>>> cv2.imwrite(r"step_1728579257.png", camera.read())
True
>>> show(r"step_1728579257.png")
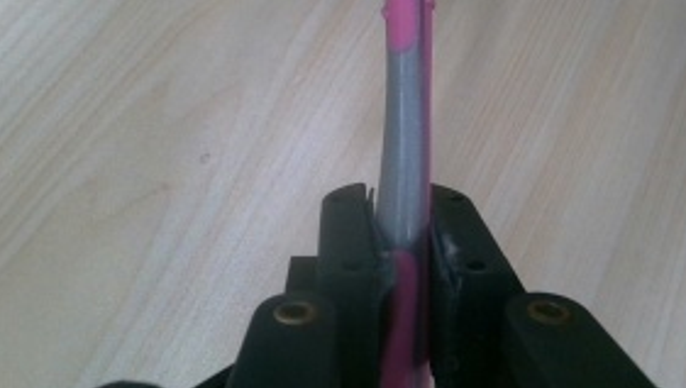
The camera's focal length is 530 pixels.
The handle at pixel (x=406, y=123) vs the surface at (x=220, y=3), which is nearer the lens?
the handle at pixel (x=406, y=123)
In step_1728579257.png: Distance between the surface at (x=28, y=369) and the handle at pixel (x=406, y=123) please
137 mm
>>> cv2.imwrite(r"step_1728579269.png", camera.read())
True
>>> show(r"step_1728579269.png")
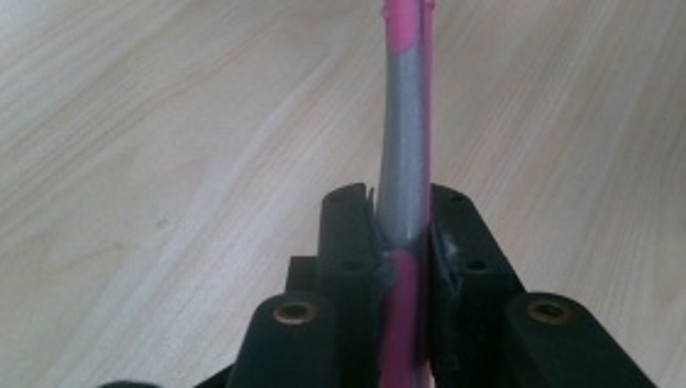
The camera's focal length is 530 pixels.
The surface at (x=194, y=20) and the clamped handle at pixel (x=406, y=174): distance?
174 mm
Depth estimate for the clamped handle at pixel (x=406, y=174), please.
77 mm
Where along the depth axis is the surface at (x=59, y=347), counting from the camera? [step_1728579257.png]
151 mm
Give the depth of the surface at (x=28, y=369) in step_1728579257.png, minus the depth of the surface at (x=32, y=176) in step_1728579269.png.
-29 mm
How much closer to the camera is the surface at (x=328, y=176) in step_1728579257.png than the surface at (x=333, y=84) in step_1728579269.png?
47 mm
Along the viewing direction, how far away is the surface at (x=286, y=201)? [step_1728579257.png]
167 mm
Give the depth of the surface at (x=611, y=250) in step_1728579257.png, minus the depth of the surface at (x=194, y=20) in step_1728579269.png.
-56 mm
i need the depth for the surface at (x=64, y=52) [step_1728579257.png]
180 mm
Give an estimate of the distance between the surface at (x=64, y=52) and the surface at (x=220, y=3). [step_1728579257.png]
56 mm
